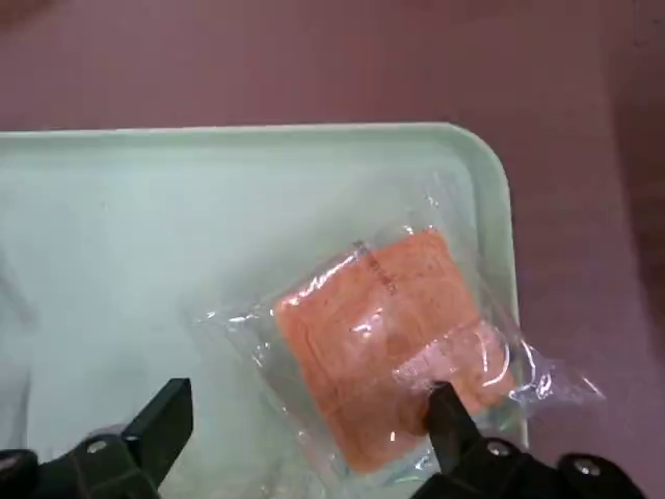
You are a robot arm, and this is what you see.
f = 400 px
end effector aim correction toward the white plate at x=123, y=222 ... left: 9.9 cm and up: 6.1 cm
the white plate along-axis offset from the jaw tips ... 5.3 cm
